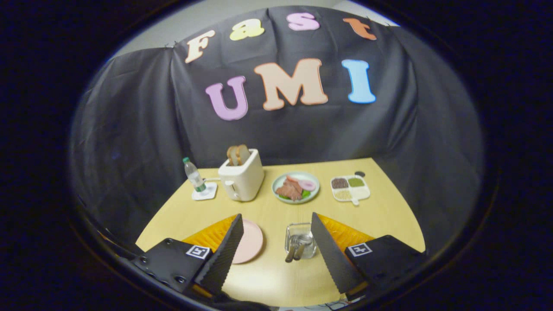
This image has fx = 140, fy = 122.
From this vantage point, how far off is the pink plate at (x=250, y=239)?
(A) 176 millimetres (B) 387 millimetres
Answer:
(B)
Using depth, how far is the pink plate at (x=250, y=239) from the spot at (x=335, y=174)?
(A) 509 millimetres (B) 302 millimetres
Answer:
(A)
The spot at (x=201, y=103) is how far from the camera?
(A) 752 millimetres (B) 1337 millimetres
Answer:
(A)
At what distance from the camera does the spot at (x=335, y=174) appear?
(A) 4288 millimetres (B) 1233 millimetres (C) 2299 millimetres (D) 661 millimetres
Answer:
(D)
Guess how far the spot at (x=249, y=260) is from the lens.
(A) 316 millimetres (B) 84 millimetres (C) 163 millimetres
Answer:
(A)
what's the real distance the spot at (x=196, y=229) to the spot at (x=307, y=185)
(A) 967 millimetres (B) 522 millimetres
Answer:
(B)
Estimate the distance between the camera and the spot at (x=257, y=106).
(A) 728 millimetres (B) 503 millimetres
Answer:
(A)
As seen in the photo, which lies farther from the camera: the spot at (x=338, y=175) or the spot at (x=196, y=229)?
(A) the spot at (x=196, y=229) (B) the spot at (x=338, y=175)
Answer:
(B)
